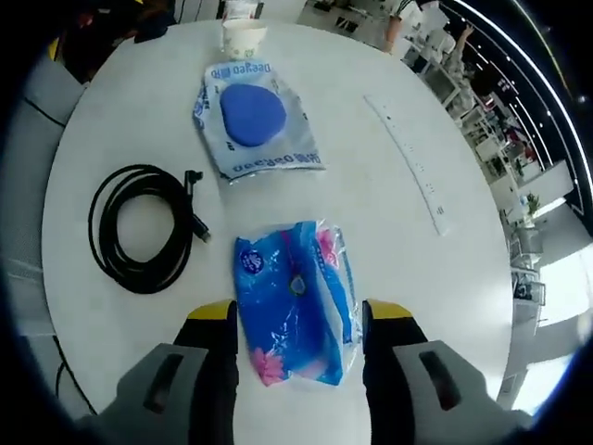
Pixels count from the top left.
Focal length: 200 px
Would you say the spot at pixel (346, 147) or the spot at pixel (252, 378) is farther from the camera? -> spot at pixel (346, 147)
Calculate the distance from the spot at pixel (432, 298) to the spot at pixel (396, 220). [centimeters] -> 13.7
Please give distance of the spot at pixel (359, 200) from the spot at pixel (252, 378). [centimeters] -> 23.8
Tell me the distance from the camera to the spot at pixel (359, 200). [centimeters] -> 24.3
